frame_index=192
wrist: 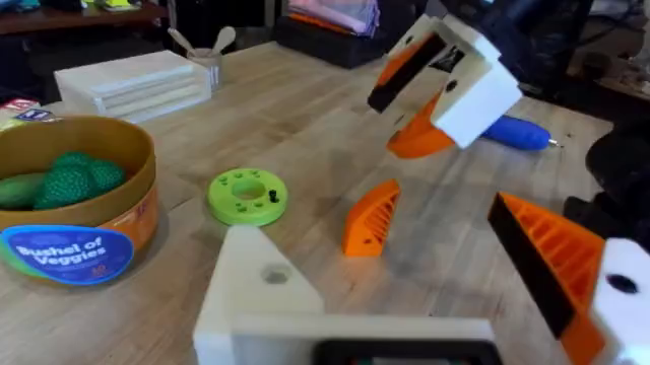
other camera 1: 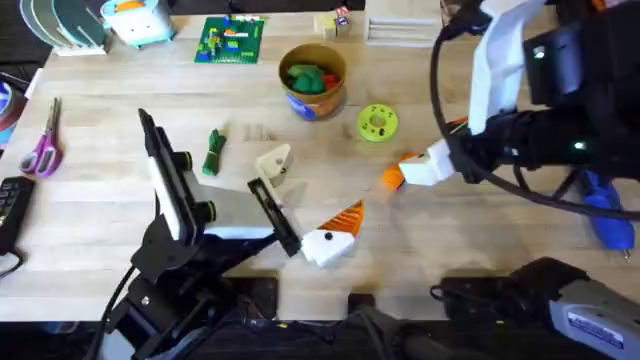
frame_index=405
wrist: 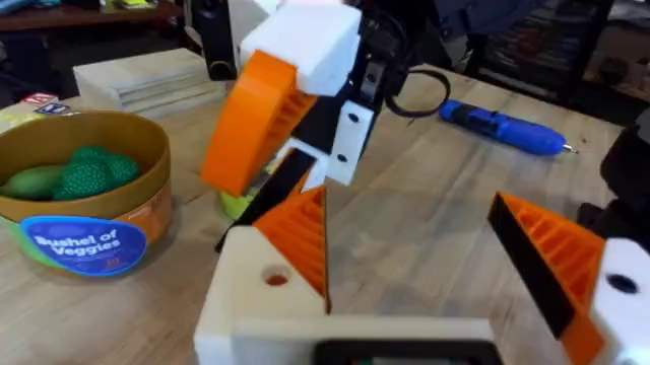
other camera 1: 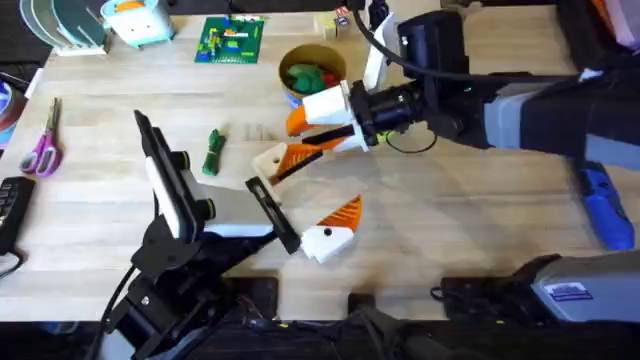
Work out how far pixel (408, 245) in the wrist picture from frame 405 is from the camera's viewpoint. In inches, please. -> 16.0 inches
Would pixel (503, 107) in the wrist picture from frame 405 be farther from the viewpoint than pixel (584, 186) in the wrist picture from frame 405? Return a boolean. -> True
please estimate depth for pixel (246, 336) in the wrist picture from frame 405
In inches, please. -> 3.4 inches
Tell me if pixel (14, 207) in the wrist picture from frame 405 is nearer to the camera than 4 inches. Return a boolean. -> False
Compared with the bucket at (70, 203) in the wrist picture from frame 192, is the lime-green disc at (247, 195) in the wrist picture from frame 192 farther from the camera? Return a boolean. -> True
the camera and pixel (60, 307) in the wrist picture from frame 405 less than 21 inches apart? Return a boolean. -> True
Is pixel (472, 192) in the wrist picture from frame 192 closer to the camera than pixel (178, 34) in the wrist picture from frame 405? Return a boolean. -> True
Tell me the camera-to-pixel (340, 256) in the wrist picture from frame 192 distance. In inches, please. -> 15.0 inches
